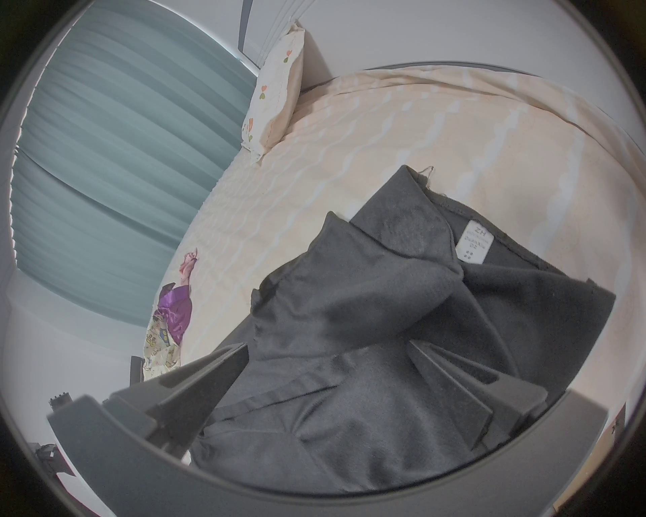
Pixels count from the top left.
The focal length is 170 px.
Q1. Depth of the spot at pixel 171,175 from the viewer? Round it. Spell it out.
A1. Forty-one inches.

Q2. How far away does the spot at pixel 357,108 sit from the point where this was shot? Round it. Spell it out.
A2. Eleven inches.

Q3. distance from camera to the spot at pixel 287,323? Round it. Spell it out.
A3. Six inches.

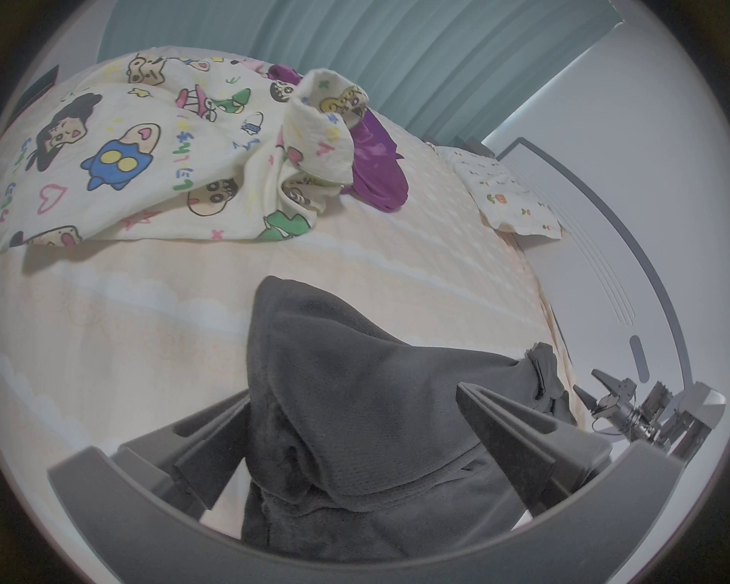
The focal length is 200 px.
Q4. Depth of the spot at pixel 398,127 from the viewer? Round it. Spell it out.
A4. Thirty inches.

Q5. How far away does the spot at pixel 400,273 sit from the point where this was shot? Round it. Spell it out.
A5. Seven inches.

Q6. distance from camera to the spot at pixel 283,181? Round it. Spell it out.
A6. Five inches.

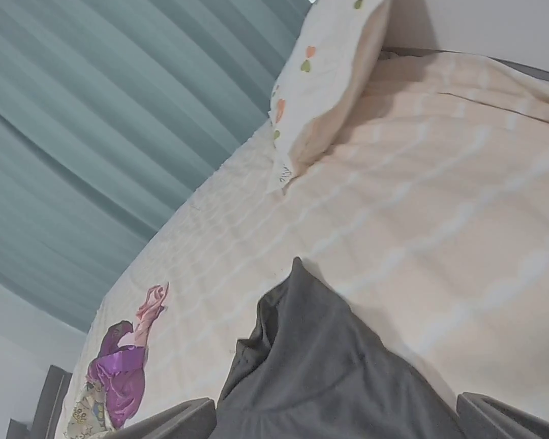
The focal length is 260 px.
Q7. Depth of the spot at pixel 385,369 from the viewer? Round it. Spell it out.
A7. Six inches.

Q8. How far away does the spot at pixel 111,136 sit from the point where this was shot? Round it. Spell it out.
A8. Fifty-five inches.

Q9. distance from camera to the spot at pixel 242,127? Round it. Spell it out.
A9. Fifty-six inches.

